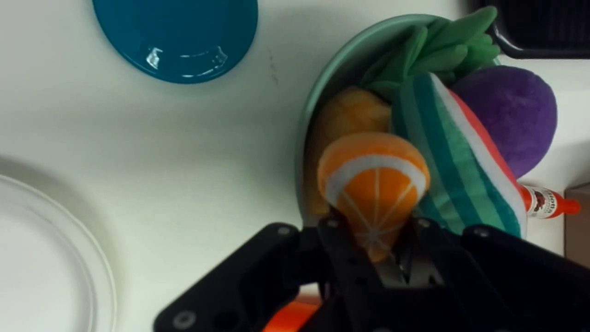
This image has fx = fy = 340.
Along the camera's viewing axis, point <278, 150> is 257 mm out.
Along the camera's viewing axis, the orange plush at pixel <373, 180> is 131 mm out.
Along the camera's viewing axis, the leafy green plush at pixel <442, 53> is 192 mm out.
